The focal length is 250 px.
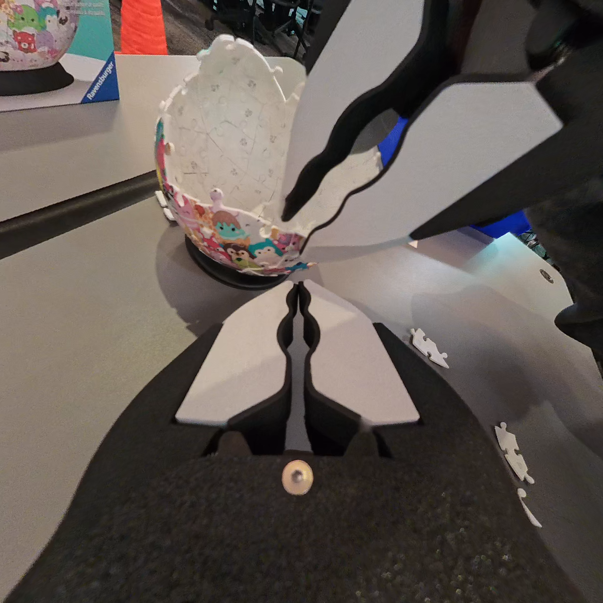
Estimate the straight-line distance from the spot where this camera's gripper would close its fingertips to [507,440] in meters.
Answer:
0.24

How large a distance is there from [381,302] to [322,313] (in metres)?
0.17

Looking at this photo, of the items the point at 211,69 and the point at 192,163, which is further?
the point at 192,163

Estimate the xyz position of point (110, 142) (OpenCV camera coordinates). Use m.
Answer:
(-0.161, -0.134, 0.213)

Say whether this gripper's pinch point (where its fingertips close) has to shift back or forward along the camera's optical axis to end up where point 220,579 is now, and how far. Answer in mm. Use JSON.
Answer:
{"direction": "back", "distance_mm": 105}

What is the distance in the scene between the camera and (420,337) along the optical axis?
248mm

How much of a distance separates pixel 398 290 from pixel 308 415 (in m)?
0.23

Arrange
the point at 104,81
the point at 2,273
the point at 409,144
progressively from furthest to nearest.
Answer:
the point at 104,81
the point at 2,273
the point at 409,144

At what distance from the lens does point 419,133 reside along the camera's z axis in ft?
0.24

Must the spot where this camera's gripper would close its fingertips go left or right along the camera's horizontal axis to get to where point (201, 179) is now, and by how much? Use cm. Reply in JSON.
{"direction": "left", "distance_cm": 6.7}

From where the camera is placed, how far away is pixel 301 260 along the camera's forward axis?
0.15 m

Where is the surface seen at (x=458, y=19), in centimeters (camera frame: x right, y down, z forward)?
(4.6, -8.3, 7.5)

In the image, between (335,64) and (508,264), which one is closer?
(335,64)

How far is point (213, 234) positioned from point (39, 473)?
4.93 inches

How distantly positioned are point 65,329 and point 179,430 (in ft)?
0.40

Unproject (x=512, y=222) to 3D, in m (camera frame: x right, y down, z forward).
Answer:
(0.378, -0.141, 0.453)

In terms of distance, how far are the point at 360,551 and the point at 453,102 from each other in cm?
10.0

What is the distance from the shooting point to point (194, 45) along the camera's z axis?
1.88m

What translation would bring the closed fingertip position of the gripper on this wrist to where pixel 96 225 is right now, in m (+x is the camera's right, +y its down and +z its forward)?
(-0.137, -0.042, 0.027)

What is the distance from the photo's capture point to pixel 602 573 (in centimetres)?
19.9

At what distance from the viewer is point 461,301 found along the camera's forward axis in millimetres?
321

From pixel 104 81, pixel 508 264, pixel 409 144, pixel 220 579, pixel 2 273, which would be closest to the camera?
pixel 220 579

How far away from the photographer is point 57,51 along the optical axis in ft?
0.61

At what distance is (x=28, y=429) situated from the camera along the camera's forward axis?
0.363 ft

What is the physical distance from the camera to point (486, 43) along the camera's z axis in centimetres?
7.2

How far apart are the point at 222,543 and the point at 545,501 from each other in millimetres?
305
